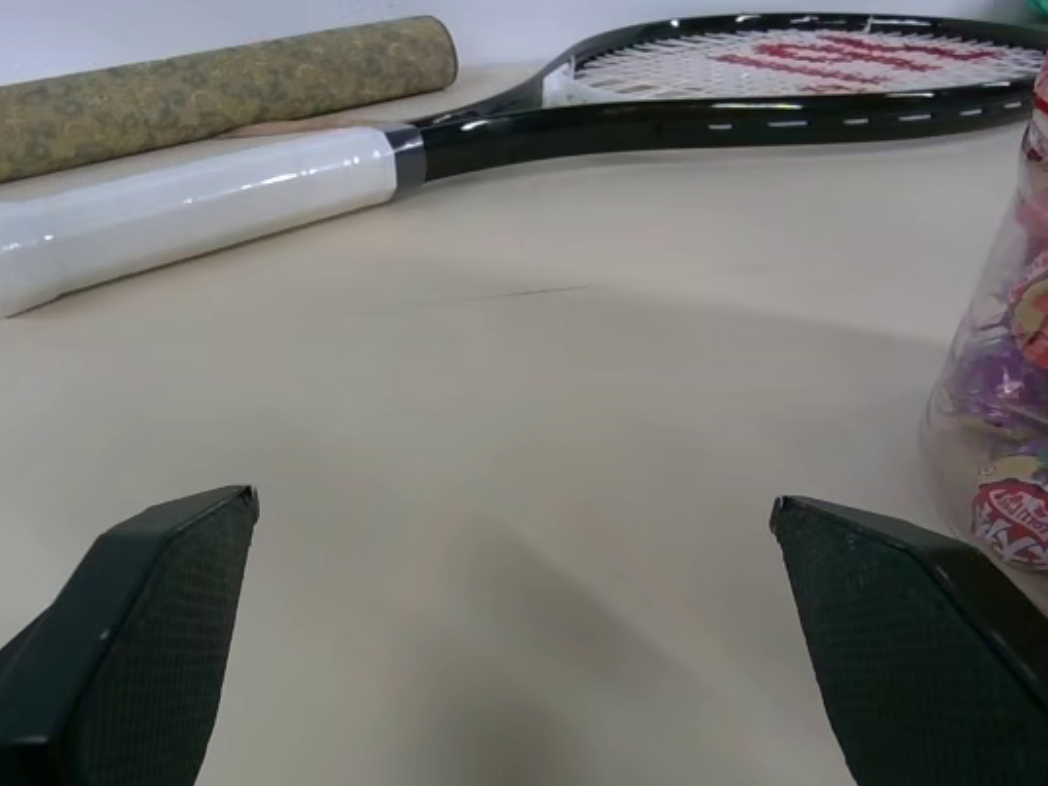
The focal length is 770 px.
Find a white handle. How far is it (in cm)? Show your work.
Pixel: (178, 205)
Edges: (182, 163), (206, 254)
Span in the image = sqrt((206 - 182)^2 + (254 - 163)^2) = 94 px
Real span: about 3.1 cm
Depth = focal length * real span / span in the image = 770 * 3.1 / 94 = 25.4 cm
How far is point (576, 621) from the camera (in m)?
0.139
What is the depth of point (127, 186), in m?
0.256
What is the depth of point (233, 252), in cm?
29.6
